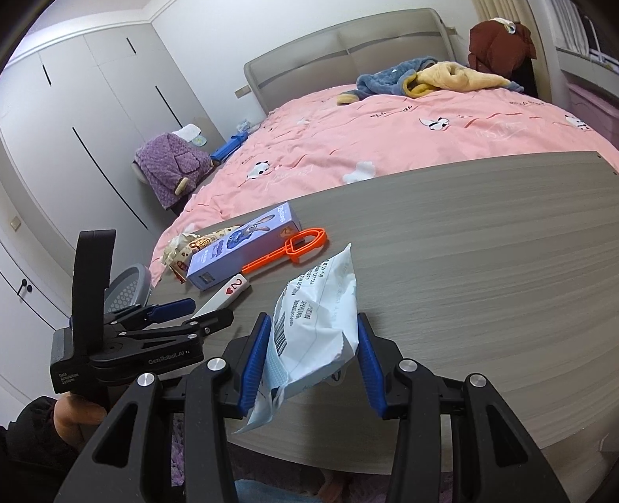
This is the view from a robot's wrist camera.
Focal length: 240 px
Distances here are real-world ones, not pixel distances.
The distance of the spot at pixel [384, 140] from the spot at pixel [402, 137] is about 4.5 centimetres.
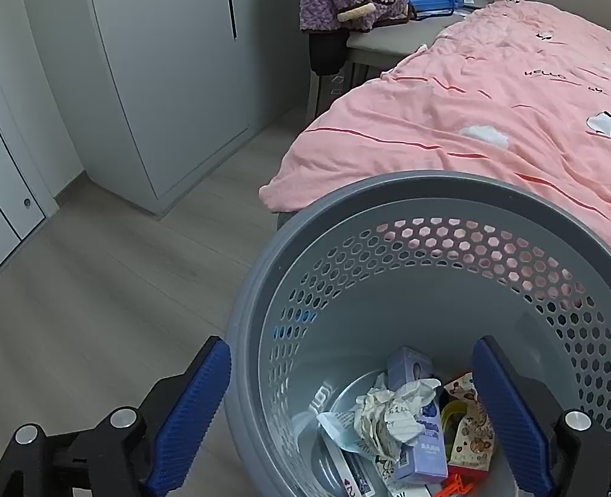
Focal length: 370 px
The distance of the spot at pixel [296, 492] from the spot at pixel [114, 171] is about 138.9 centimetres.
